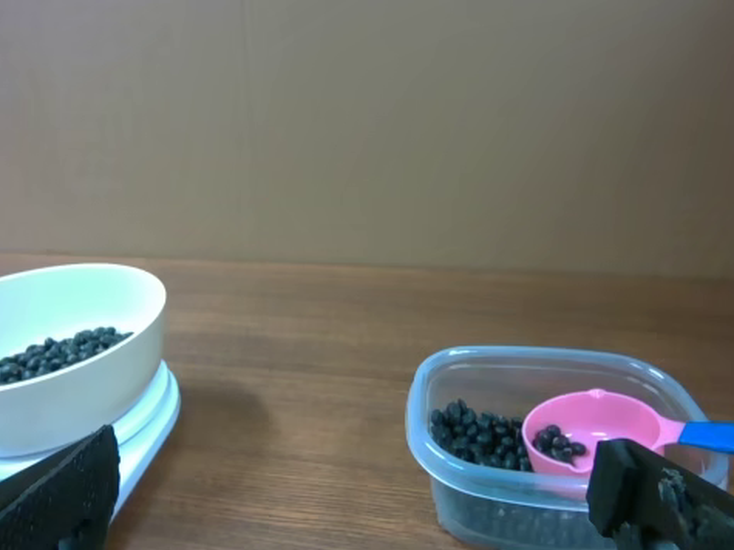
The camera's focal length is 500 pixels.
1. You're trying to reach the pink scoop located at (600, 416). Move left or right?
right
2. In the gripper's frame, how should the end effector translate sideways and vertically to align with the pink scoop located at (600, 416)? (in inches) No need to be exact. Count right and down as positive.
[6, 5]
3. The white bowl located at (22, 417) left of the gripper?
yes
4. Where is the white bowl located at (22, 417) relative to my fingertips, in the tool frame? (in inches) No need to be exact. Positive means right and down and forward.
[-7, 4, 5]
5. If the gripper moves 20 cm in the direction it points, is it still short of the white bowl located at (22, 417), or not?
no
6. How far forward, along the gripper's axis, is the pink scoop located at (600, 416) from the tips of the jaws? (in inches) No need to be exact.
7
